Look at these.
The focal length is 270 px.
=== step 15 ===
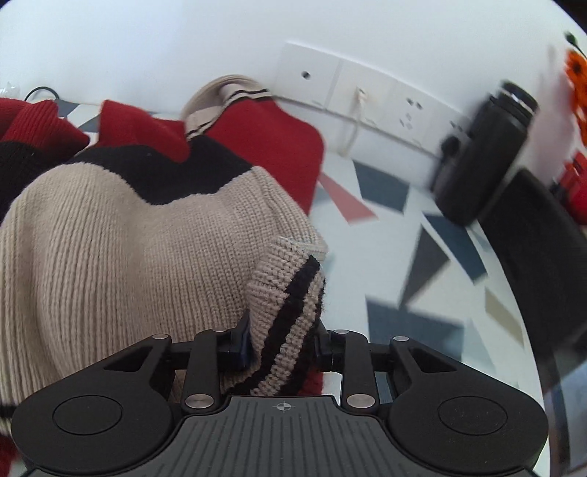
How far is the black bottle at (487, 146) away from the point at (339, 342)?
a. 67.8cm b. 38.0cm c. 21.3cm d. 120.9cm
b
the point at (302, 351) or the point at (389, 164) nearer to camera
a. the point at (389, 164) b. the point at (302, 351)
b
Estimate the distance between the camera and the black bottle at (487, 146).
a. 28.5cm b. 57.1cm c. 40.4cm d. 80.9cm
a
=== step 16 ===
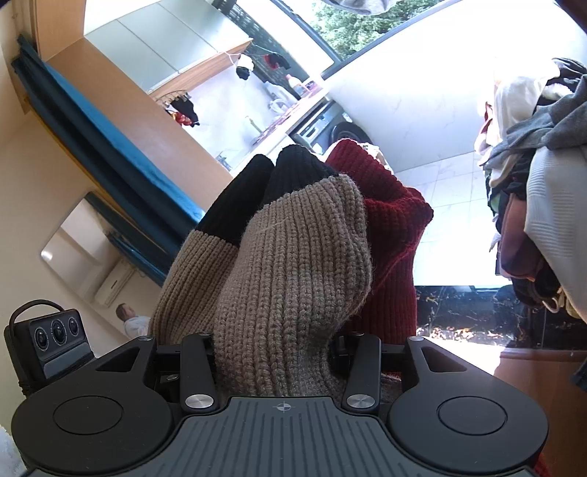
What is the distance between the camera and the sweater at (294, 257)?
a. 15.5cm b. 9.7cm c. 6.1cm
b
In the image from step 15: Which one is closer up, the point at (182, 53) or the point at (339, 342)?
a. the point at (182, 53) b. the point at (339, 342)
b
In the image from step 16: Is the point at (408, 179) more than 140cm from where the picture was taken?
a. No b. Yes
b
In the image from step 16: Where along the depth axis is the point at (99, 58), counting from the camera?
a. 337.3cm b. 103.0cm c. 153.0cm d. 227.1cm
b
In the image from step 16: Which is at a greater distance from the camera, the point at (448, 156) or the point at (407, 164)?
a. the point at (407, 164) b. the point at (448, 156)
a
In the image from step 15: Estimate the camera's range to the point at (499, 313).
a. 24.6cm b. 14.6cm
a
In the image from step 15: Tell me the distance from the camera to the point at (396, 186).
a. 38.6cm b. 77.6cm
a
